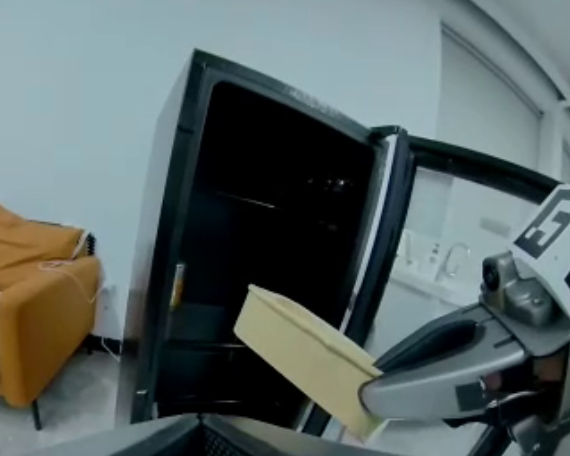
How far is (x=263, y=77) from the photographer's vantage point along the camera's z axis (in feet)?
1.20

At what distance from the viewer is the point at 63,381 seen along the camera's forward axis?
0.74 meters

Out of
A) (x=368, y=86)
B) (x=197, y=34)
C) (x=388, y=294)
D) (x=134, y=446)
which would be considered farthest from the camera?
(x=368, y=86)

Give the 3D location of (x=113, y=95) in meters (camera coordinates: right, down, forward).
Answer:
(-0.690, -0.618, 0.995)

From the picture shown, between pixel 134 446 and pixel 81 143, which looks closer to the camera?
pixel 134 446

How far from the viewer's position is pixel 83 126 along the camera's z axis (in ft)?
3.15

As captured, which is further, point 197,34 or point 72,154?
point 197,34

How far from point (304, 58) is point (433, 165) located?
1037 mm

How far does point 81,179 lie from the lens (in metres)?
0.97

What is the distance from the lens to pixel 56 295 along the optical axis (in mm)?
628

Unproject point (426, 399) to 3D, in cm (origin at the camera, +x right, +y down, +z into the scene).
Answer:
(8.8, 9.2, 13.8)

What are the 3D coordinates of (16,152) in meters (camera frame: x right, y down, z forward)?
(-1.171, -0.428, 0.857)

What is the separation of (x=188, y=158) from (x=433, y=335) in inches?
12.13

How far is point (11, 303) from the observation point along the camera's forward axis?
16.79 inches

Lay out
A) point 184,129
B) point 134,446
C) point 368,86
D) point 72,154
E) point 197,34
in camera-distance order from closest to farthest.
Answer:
point 134,446, point 184,129, point 72,154, point 197,34, point 368,86

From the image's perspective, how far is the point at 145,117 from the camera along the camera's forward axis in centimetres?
104.3

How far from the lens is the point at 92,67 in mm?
956

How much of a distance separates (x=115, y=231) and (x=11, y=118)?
2.556 ft

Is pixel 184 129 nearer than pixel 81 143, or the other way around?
pixel 184 129

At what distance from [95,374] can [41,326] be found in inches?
19.70

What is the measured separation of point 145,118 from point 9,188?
733mm

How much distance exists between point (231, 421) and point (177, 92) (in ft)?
1.29

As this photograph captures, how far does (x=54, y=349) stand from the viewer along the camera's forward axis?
0.62m
